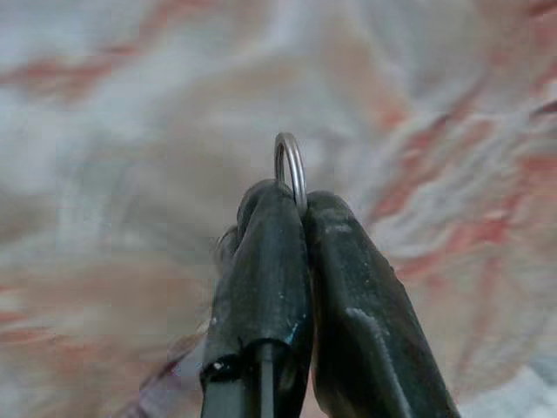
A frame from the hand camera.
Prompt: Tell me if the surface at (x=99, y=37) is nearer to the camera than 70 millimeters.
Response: Nope

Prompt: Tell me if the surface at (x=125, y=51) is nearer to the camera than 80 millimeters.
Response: Nope

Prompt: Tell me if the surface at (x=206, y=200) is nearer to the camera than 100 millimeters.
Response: Nope

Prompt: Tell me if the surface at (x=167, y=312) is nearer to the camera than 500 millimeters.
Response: Yep

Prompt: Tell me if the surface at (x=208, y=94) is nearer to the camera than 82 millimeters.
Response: Nope

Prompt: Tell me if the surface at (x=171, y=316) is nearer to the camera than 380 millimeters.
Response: Yep

